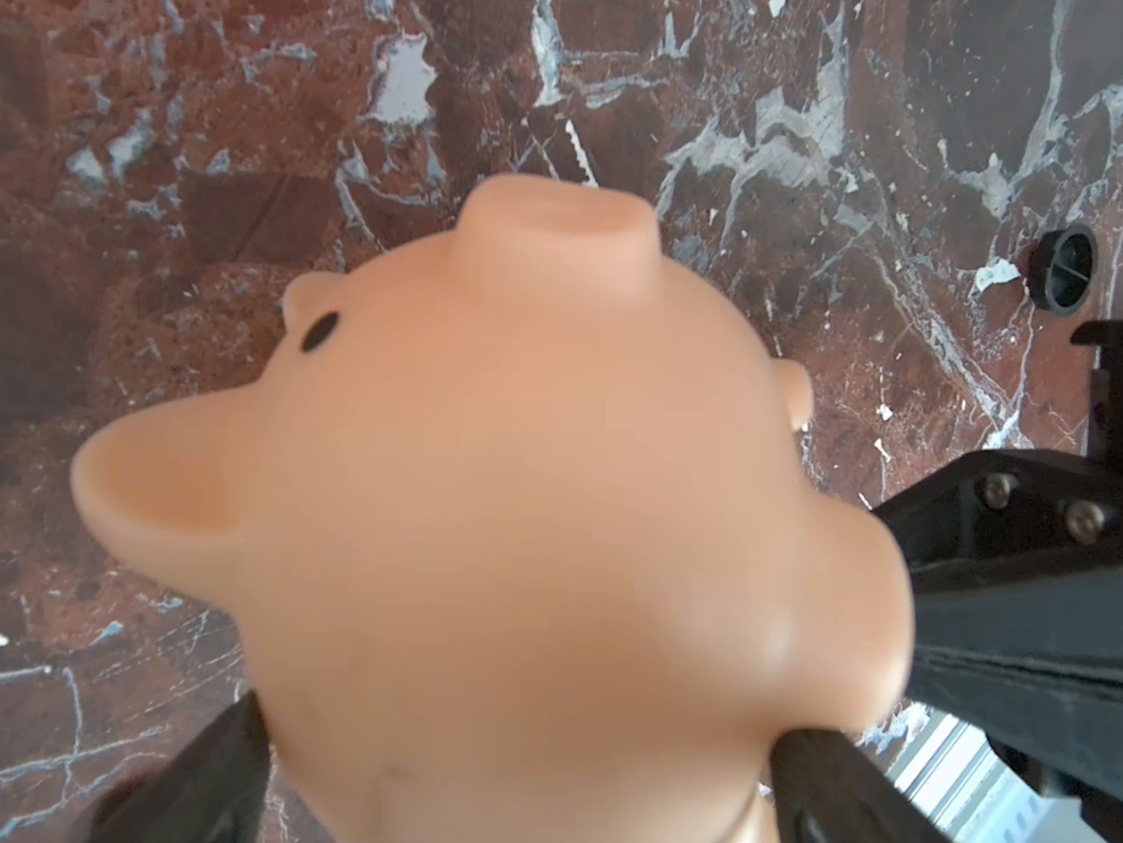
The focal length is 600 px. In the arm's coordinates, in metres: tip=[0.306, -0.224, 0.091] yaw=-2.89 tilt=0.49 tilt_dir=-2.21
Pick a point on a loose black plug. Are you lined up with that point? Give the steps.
Loose black plug: at (1066, 267)
Going straight down, the gripper lands at: (516, 730)
Offset right in the picture ≈ 0.281 m
Offset up in the picture ≈ 0.069 m
Picture right, in the arm's axes = (cos(yaw), sin(yaw)) = (cos(-2.89), sin(-2.89)) = (-0.969, -0.249)
Picture up, in the arm's axes = (-sin(yaw), cos(yaw)) = (0.249, -0.969)
Move = offset right * picture right + offset up * picture up = 0.281 * (-0.969, -0.249) + 0.069 * (0.249, -0.969) = (-0.255, -0.137) m
Target = tip + move = (0.306, -0.224) + (-0.255, -0.137) = (0.051, -0.361) m
Length of the move = sqrt((-0.255)^2 + (-0.137)^2) = 0.289 m
Lined up (within 0.02 m)? 0.289 >= 0.02, so no
